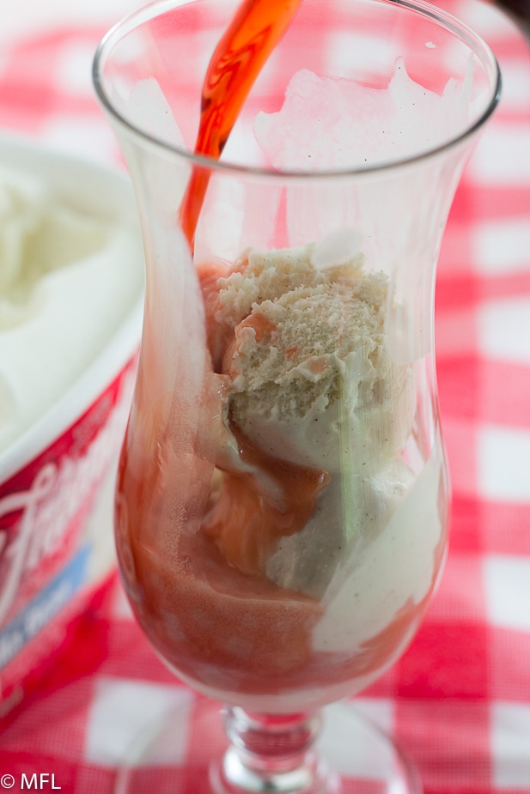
The real width of the ice cream at 285,492 is roughly 68 millimeters.
The length of the ice cream at 285,492 is about 98 millimeters.
The estimated depth of the ice cream at 285,492 from the camera is 308 millimeters.
